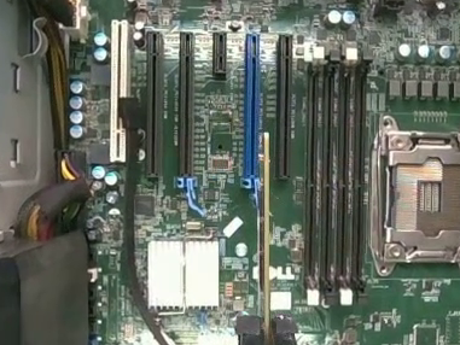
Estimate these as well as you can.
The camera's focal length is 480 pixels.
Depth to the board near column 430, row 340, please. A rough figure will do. I'd estimate 305 millimetres.
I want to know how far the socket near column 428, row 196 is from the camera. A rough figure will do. Depth: 302 millimetres.
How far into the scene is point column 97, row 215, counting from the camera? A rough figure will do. The depth is 302 millimetres.
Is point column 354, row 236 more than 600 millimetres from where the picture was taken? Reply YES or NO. NO.
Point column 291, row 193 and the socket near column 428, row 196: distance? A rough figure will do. Estimated: 88 millimetres.
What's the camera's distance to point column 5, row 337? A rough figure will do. Roughly 181 millimetres from the viewpoint.
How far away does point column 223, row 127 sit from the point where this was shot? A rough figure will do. It's roughly 302 millimetres from the lens.
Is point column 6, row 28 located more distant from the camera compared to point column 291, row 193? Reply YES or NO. NO.
